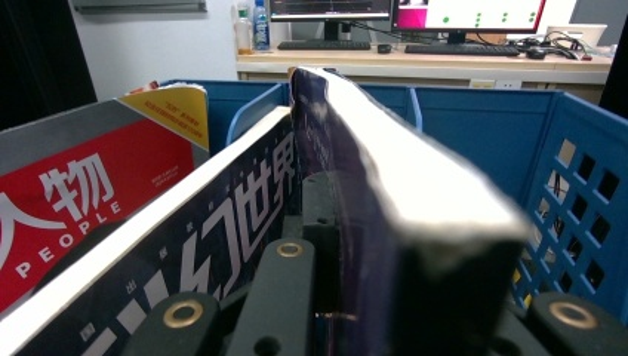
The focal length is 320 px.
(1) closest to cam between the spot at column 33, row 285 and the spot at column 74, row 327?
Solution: spot at column 74, row 327
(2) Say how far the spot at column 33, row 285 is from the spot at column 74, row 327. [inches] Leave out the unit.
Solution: 4.2
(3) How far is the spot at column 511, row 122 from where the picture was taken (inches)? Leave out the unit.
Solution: 7.6
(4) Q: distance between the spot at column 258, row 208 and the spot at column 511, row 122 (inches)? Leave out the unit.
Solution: 6.3
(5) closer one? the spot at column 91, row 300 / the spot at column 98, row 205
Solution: spot at column 91, row 300
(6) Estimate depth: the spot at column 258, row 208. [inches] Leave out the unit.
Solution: 6.3
